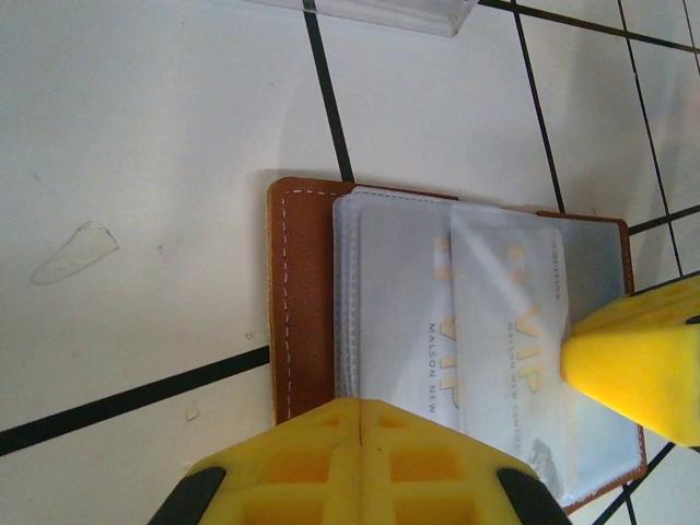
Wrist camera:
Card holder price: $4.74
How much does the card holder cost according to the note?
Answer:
$4.74
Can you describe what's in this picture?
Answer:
A robot gripper is over an open brown card holder with clear plastic sleeves, lying on a white surface with dark lines.
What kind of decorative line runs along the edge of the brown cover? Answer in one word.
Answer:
Stitching
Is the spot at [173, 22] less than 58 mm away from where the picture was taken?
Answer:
No.
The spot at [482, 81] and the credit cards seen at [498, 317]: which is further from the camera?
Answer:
The spot at [482, 81].
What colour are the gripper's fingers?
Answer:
Yellow with black parts
